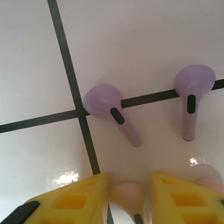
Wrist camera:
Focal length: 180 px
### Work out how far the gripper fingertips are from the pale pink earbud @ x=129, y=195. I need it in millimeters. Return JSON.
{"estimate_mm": 6}

